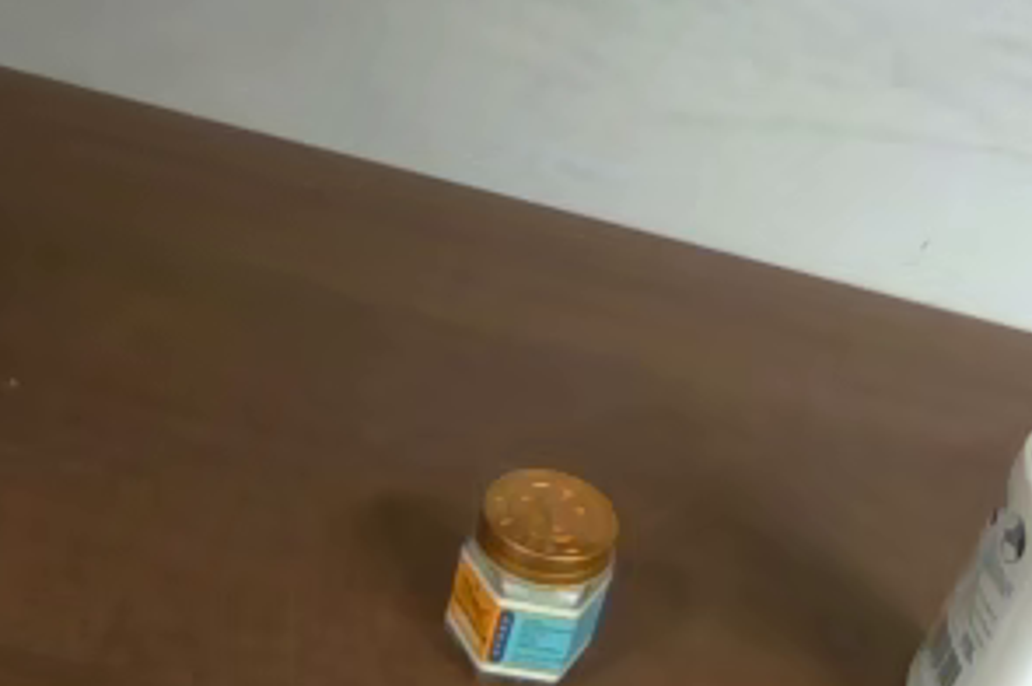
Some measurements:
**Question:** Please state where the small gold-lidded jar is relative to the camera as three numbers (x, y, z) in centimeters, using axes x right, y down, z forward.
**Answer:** [0.0, 6.8, 30.3]

